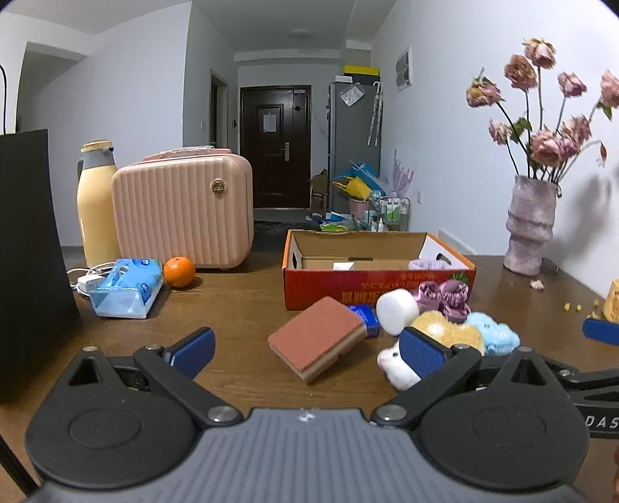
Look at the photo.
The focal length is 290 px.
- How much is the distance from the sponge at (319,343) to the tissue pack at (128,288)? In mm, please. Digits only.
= 307
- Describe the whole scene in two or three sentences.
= A brown tabletop holds an assortment of items, including an open red box, a pink case, an orange fruit, soft plush items and a vase of faded pink flowers. A dark gripper with blue pads reaches in from the bottom of the view. Behind the table is a white-walled room with a tall grey appliance and a dark door.
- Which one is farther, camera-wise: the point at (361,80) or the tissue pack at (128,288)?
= point at (361,80)
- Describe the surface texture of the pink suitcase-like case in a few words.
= Vertical ridges
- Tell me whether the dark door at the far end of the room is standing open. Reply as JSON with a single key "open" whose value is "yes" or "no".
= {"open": "no"}
